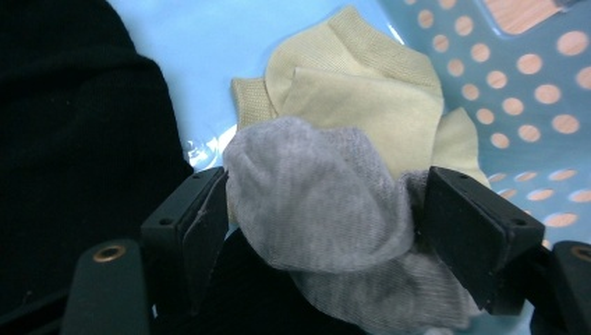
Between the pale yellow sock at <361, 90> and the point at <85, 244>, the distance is 0.14 metres.
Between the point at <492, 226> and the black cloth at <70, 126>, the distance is 0.14 metres.
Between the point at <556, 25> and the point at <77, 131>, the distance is 0.19 metres.
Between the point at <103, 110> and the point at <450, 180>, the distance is 0.12 metres.
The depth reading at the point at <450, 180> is 0.08 metres.
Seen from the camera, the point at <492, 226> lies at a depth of 0.07 metres.
